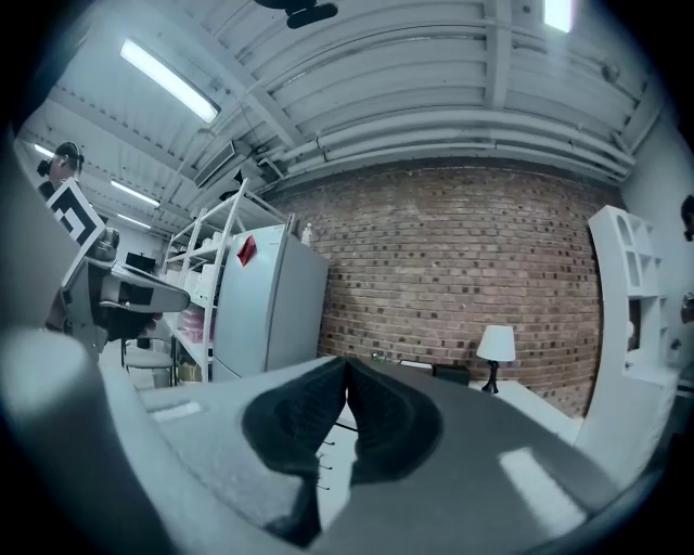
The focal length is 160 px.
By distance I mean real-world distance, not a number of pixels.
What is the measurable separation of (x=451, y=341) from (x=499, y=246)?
0.749 metres

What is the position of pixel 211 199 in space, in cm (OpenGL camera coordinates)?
(-240.0, 136.5, -221.1)

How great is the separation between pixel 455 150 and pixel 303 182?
170.3cm

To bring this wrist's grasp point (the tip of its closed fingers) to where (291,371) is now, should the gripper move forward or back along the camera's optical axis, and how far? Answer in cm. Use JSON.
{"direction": "back", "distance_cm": 2.9}

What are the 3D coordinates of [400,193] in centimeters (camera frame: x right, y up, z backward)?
(44.4, 72.4, -127.9)

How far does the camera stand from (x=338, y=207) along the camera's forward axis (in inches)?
58.74

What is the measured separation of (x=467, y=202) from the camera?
1046mm

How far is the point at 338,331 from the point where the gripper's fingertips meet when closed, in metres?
1.170

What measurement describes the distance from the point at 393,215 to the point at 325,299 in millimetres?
885

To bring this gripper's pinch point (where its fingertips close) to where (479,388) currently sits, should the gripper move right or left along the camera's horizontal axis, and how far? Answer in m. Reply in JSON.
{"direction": "right", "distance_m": 0.749}

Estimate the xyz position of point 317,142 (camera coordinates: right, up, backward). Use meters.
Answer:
(-0.286, 1.219, -1.213)

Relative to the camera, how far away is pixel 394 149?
3.916ft

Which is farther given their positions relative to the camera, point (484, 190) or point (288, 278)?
point (484, 190)

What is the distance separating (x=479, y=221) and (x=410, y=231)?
0.539 metres

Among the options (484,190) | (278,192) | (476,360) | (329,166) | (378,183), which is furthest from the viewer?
(278,192)

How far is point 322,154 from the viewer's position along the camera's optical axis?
1377 mm

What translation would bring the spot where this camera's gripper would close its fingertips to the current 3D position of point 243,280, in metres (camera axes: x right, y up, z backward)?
(-0.593, 0.039, -0.731)

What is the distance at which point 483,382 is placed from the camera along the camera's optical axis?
2.417 ft

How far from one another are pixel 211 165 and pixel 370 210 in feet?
7.143

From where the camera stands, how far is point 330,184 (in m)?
1.619

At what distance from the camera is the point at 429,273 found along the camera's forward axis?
1062 mm

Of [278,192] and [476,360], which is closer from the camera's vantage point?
[476,360]

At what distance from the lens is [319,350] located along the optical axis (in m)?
1.244

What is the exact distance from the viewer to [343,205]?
147.8 cm

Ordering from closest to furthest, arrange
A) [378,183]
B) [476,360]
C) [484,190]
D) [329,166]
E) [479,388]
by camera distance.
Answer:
[479,388], [476,360], [484,190], [378,183], [329,166]

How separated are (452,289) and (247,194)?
1.690m

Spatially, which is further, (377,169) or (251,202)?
(377,169)
